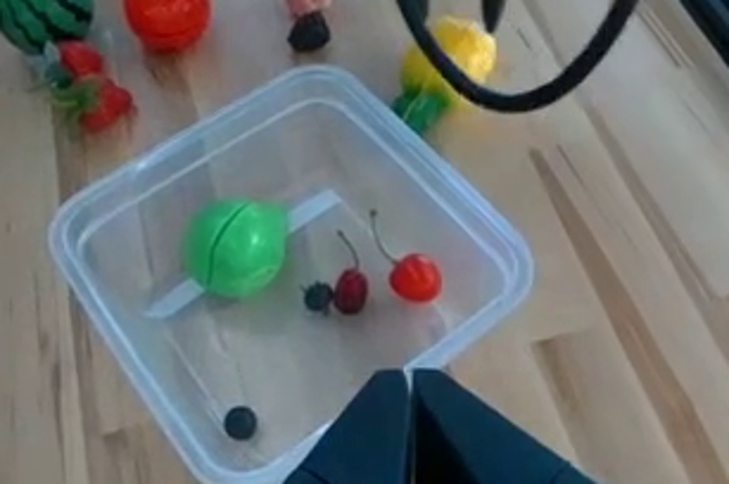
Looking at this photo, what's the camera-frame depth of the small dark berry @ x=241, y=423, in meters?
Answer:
0.364 meters from the camera.
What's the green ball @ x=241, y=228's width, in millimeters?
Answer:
I'd put it at 48 millimeters.
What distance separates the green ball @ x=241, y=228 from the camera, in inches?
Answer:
Looks like 14.8 inches.
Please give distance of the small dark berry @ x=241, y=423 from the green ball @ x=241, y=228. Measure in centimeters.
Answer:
approx 9.3 centimeters
